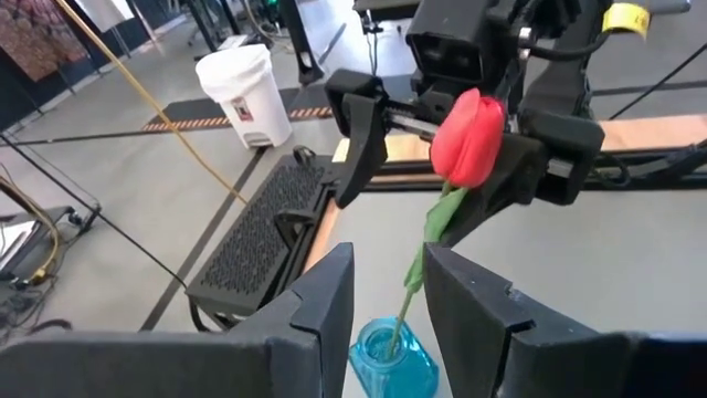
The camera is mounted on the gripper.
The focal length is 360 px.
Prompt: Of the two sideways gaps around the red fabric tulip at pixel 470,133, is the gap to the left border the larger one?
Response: yes

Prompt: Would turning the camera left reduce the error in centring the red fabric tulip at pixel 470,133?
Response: no

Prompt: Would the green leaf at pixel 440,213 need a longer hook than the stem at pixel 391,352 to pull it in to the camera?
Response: no

